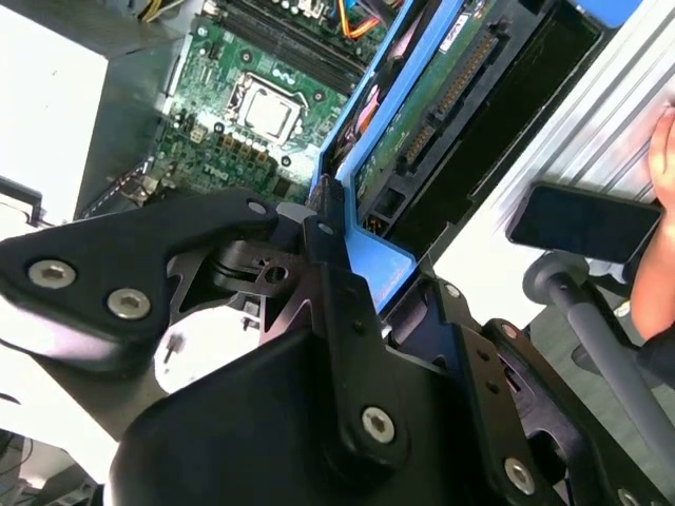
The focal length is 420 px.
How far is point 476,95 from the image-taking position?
118 millimetres

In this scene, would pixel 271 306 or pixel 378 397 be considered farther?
pixel 271 306

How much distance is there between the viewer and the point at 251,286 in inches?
4.29

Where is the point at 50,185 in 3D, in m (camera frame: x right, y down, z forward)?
(-0.209, -0.048, 0.302)

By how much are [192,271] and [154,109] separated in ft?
1.200

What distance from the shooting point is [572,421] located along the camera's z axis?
9.1 centimetres

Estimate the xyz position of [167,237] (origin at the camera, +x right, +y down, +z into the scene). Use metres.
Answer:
(-0.034, -0.003, 0.084)

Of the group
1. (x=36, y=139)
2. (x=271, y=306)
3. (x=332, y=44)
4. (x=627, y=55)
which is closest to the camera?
(x=271, y=306)

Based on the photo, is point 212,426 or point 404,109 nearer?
point 212,426

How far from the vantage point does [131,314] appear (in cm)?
6.6

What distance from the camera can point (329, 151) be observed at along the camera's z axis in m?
0.222

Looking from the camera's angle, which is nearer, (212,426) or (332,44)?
(212,426)

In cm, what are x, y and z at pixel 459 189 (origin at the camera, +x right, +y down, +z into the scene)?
(3.9, -1.9, 13.1)

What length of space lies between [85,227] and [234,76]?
359 mm

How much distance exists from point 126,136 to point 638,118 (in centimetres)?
49.9

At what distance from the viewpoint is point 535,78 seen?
11.3 centimetres

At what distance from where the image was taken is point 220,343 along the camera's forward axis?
0.595 metres

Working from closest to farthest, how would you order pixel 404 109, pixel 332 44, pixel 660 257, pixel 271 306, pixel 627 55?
pixel 271 306
pixel 404 109
pixel 332 44
pixel 627 55
pixel 660 257

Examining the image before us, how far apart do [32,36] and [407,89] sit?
247mm

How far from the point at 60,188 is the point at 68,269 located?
0.289 m

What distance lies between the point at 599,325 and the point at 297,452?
1.667ft

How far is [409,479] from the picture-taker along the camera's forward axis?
65 millimetres

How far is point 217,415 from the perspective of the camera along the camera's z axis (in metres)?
0.061
